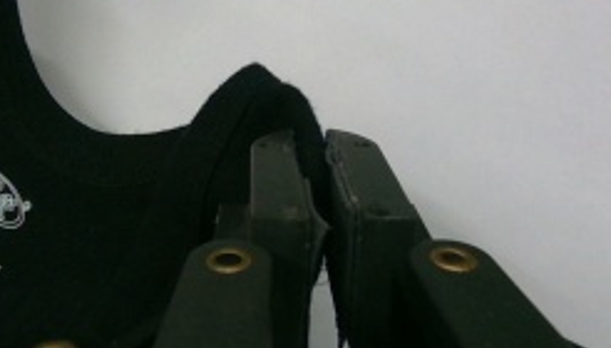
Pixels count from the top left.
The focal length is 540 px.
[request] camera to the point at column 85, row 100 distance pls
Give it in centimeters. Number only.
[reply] 19.2
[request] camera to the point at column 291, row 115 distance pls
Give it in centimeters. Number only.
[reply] 11.9
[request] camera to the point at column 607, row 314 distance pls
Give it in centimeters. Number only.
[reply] 15.7
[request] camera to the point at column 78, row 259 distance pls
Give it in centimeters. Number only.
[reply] 15.3
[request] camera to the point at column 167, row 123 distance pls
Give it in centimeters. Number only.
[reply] 18.7
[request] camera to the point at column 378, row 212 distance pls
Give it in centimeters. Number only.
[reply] 8.1
